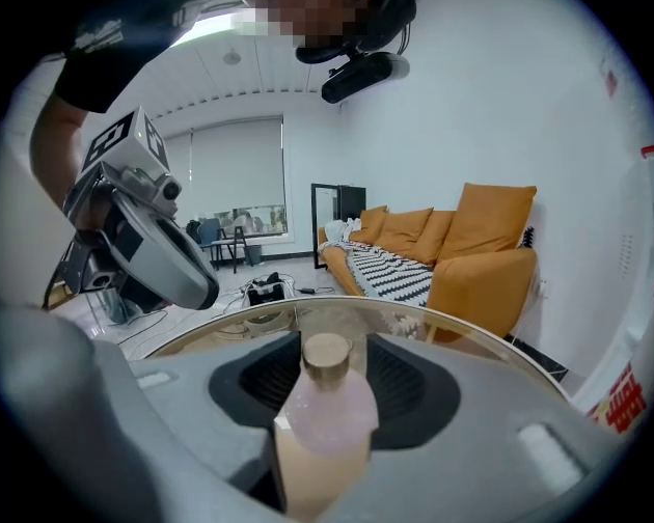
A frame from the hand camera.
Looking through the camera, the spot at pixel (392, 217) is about 129.0 cm away.
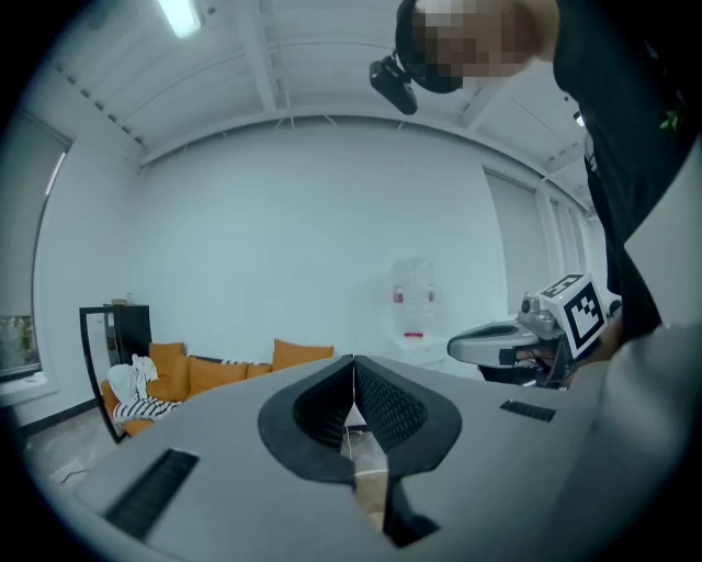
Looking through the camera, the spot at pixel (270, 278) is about 118.4 cm away.
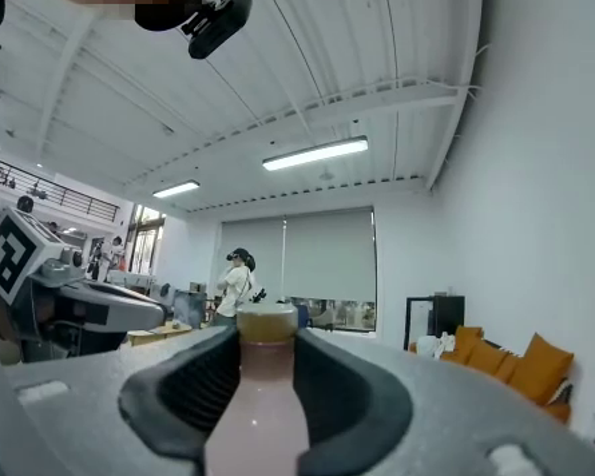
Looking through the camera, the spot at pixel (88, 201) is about 400.9 cm away.
